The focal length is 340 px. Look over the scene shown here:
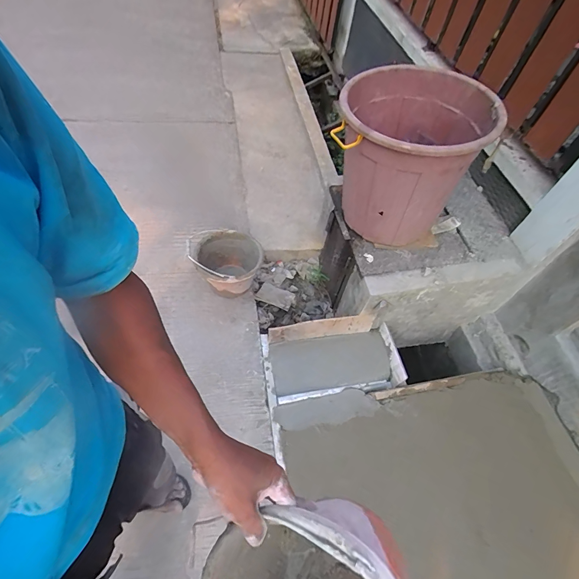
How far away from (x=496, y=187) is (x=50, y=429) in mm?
1552

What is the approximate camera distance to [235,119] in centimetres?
213.8

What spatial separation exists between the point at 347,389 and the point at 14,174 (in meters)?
1.193

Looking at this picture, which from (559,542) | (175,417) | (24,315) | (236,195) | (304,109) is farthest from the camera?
(304,109)

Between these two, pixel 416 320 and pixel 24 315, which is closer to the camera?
pixel 24 315

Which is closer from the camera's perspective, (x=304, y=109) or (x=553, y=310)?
(x=553, y=310)

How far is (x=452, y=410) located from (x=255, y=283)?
93.5 cm

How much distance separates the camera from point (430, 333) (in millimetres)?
1520

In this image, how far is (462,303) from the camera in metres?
1.337

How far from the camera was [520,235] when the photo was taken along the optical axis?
1.269m

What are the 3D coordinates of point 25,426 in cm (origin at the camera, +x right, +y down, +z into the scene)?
(-17.5, 9.1, 22.8)

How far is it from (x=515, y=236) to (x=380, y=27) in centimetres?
166.1

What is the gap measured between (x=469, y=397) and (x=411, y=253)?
56.0 centimetres

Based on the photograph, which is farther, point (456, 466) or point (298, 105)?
point (298, 105)

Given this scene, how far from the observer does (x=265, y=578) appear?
43.0 centimetres

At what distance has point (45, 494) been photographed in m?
0.264

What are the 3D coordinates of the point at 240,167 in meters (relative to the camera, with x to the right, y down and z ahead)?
(-0.267, -0.666, 1.865)

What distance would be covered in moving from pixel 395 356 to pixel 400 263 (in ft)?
1.152

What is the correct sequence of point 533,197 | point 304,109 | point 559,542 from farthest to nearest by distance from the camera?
point 304,109 → point 533,197 → point 559,542

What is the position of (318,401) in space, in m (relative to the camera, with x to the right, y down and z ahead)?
(0.103, 0.398, 1.220)

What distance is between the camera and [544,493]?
3.326ft

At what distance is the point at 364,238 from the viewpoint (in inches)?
49.50

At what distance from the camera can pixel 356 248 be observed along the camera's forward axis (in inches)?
49.41
